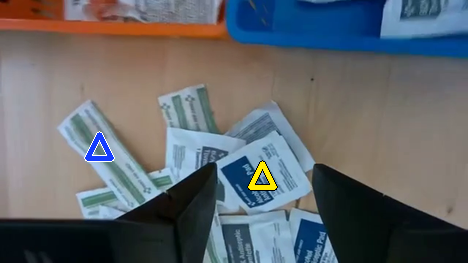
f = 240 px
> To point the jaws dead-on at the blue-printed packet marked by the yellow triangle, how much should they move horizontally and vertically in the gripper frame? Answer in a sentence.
Relative to where the gripper currently aims, the blue-printed packet marked by the yellow triangle lies 0.6 cm to the right and 2.1 cm down.
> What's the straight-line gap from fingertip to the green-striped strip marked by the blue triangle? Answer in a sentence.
From the fingertips, the distance to the green-striped strip marked by the blue triangle comes to 12.8 cm.
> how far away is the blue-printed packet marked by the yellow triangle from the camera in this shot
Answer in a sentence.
Along the camera's viewing axis, the blue-printed packet marked by the yellow triangle is 15.1 cm out.
